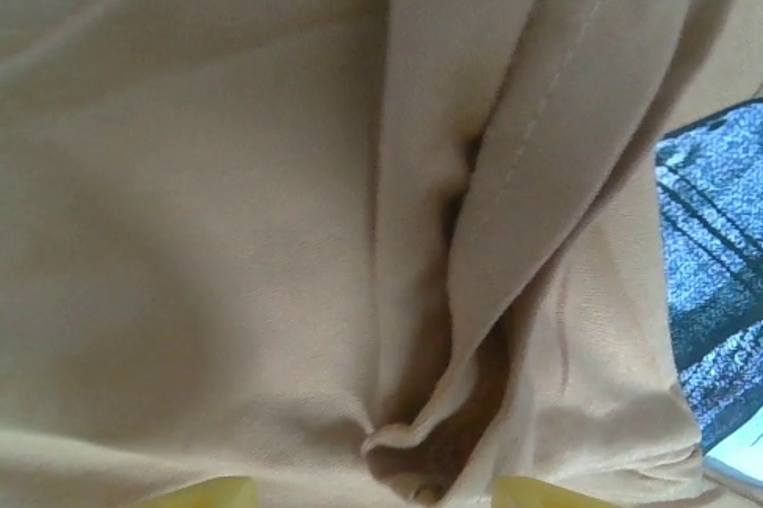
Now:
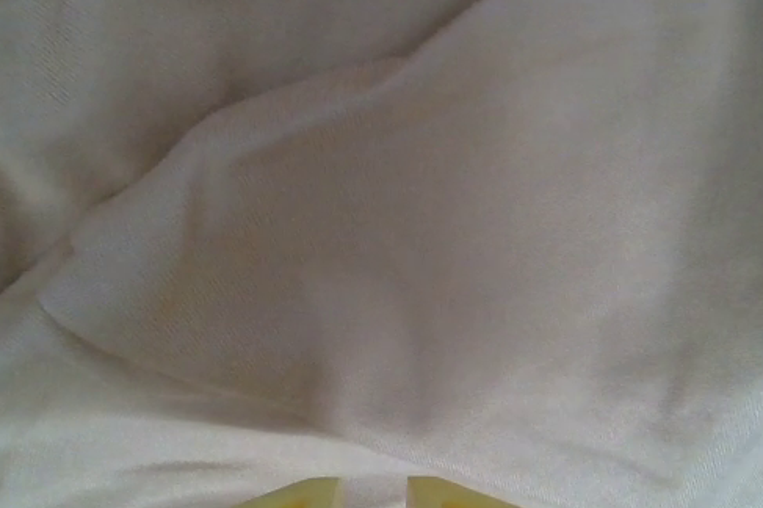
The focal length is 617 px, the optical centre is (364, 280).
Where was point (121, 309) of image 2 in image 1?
out of view
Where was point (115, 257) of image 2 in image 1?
out of view
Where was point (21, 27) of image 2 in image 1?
out of view
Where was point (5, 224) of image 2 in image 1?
out of view
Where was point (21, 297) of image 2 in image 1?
out of view
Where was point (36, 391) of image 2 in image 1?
out of view
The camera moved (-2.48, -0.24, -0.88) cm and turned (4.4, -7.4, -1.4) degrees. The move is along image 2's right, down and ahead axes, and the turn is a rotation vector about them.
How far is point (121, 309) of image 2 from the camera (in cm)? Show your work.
Match in image 1: out of view, so can't triangulate
Depth by eye ≈ 9.8 cm
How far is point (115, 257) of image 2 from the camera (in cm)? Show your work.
Match in image 1: out of view, so can't triangulate
Depth by eye ≈ 9.4 cm
